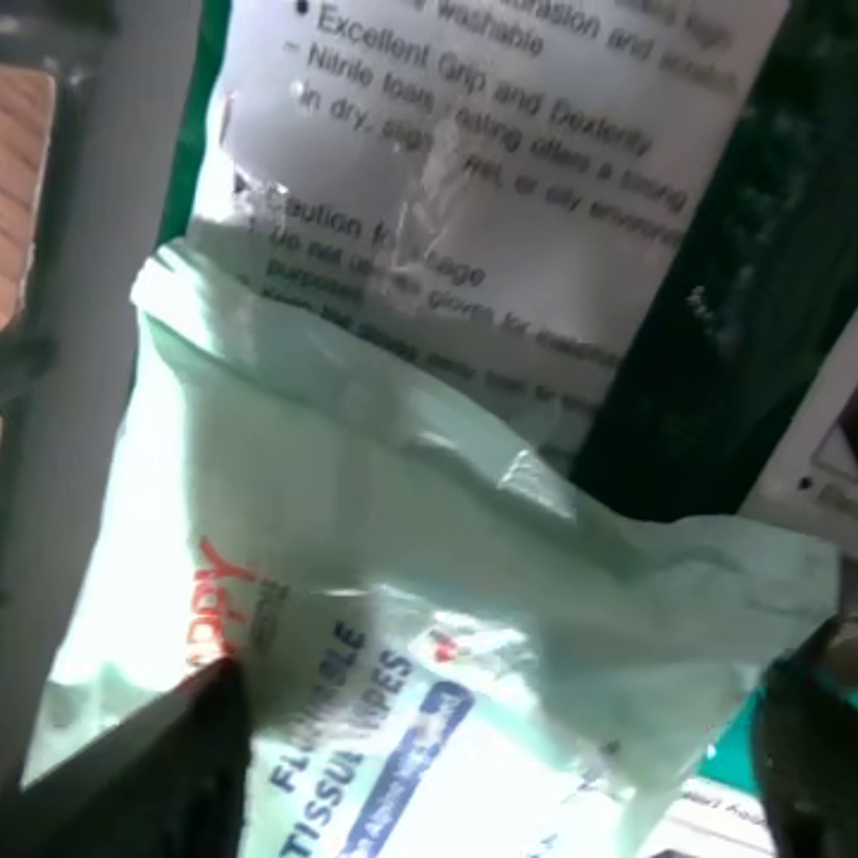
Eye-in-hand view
The separation between the fingertips and the pale green tissue pack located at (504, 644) measures 0.013 metres.
